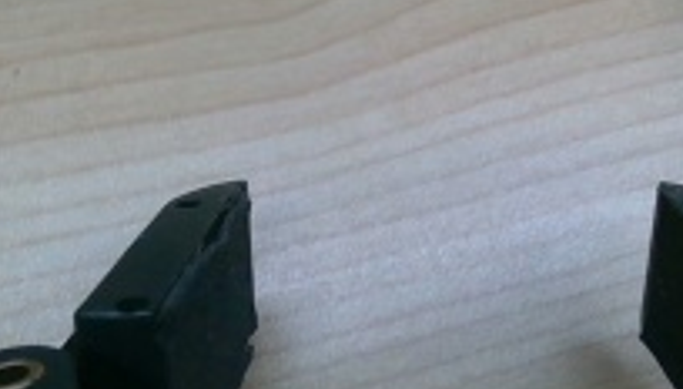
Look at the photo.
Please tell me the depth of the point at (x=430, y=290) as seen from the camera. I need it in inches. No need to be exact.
Around 5 inches.
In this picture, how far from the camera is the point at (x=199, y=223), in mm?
The camera is 83 millimetres from the point at (x=199, y=223).
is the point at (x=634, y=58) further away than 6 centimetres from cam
Yes.
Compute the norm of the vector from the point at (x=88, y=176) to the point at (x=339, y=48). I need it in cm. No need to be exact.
Best guess: 5 centimetres.
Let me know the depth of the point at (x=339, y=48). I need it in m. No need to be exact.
Roughly 0.14 metres from the viewpoint.
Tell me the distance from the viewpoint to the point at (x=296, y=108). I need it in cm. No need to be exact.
Estimated at 13 centimetres.
